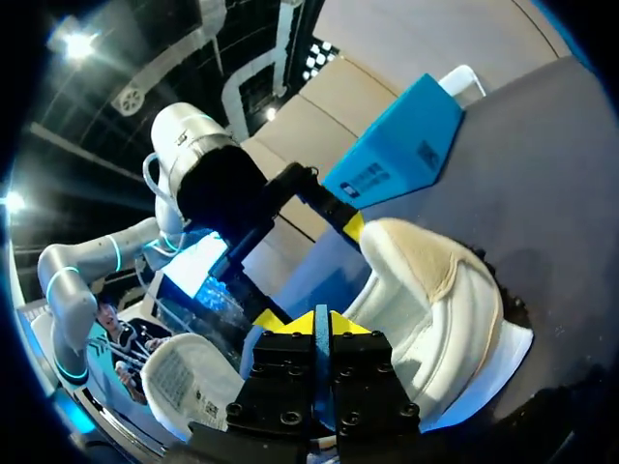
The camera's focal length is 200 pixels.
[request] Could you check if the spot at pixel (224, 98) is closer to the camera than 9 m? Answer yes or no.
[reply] Yes.
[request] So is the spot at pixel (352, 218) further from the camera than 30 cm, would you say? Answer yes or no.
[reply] No.
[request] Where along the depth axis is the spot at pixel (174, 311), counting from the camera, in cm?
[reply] 178.3 cm.
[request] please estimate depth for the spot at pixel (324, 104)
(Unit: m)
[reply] 2.137 m.
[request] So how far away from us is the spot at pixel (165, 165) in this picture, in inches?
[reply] 7.0 in.
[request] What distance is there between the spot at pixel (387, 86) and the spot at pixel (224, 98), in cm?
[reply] 390.6 cm.
